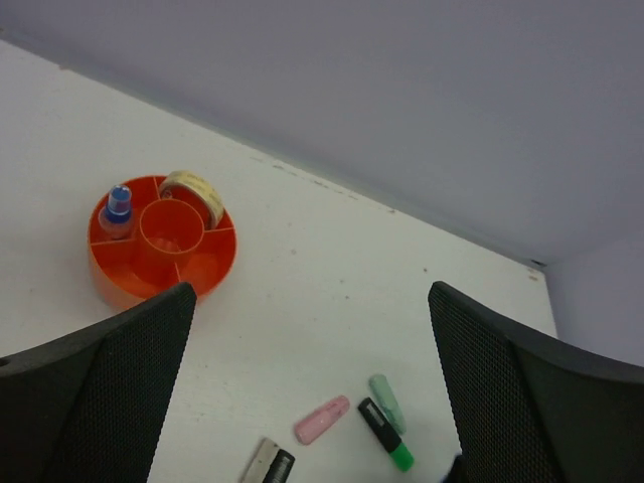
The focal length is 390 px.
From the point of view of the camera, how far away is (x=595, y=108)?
1.828ft

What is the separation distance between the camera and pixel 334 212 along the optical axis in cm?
67.2

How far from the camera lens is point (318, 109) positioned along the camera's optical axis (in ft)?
1.960

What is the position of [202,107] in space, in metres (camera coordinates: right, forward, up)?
(-0.196, 0.611, 0.215)

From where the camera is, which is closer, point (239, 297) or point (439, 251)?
point (239, 297)

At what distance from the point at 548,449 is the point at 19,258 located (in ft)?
1.671

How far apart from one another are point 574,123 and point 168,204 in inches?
22.87

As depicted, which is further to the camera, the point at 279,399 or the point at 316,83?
the point at 316,83

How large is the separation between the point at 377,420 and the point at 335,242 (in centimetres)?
27.5

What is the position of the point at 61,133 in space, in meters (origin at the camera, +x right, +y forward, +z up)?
(-0.340, 0.495, 0.142)

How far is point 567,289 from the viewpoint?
0.900m

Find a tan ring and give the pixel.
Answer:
(195, 189)

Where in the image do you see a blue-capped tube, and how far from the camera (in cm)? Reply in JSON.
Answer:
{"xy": [119, 206], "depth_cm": 34.3}

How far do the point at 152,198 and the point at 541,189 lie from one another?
25.84 inches

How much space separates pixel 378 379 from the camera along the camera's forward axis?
0.565 meters

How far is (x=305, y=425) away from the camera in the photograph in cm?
48.7

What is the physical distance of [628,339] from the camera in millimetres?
760

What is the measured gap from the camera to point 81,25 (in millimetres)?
509

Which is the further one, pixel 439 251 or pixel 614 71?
pixel 439 251

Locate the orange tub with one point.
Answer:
[114, 283]
